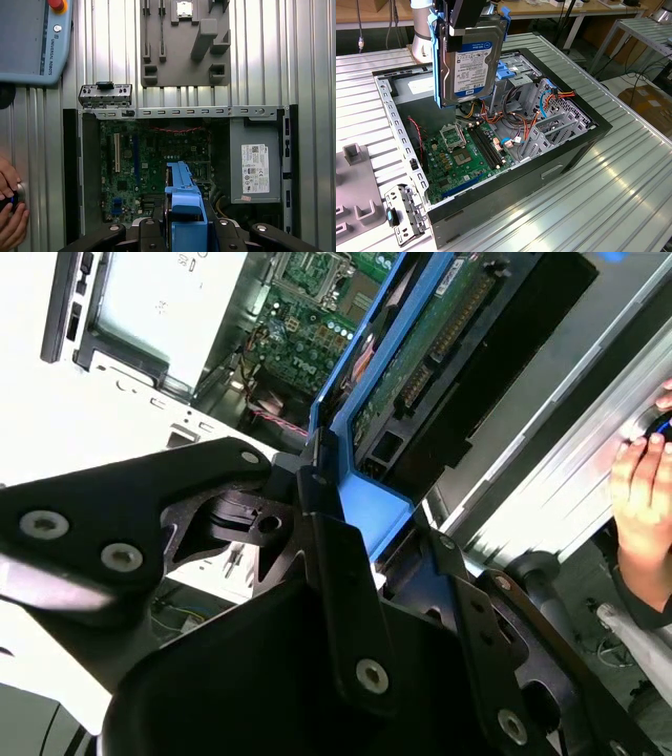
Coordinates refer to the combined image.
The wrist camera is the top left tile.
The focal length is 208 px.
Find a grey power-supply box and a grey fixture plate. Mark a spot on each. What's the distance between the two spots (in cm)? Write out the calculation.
Grey power-supply box: pixel (254, 163), depth ~ 32.8 cm
Grey fixture plate: pixel (183, 42), depth ~ 47.7 cm
Gap across the image ~ 27.3 cm
Depth gap = 47.7 - 32.8 = 14.9 cm
Straight-line distance = sqrt(gap across the image**2 + depth gap**2) = sqrt(27.3**2 + 14.9**2) = 31.1 cm
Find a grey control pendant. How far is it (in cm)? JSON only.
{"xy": [31, 37], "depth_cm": 45.6}
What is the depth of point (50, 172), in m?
0.49
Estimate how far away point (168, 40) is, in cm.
47.7
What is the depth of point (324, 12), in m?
0.48
